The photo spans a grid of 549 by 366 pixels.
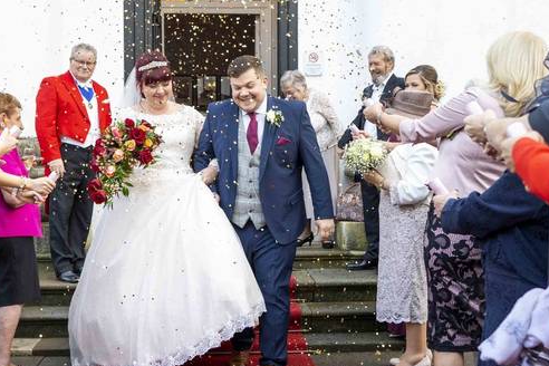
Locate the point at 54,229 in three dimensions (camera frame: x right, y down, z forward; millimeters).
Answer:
(-1925, 407, 7780)

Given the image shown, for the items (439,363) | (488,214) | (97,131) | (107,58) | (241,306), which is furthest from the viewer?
(107,58)

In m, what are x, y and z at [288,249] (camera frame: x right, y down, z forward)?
(0.09, 0.46, 6.30)

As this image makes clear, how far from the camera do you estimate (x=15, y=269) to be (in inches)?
231

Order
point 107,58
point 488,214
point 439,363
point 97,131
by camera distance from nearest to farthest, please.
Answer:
point 488,214 → point 439,363 → point 97,131 → point 107,58

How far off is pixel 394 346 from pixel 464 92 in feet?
11.2

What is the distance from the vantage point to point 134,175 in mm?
6234

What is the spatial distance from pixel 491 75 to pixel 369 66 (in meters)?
4.76

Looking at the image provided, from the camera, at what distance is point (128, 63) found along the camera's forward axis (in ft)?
32.4

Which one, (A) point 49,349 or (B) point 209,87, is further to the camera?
(B) point 209,87

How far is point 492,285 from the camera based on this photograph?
3667 mm

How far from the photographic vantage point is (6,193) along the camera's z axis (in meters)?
5.74

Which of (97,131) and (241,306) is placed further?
(97,131)

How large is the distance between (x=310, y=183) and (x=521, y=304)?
3.47 m

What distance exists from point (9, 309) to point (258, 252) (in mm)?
1729

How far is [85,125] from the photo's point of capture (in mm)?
7991

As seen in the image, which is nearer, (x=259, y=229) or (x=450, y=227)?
(x=450, y=227)

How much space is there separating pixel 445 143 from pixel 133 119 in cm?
254

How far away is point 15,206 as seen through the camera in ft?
19.0

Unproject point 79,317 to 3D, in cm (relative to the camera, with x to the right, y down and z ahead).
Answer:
(-134, 93, 619)

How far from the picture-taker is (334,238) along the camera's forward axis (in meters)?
9.00

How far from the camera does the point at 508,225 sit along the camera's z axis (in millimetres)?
3552

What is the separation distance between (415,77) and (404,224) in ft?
3.27
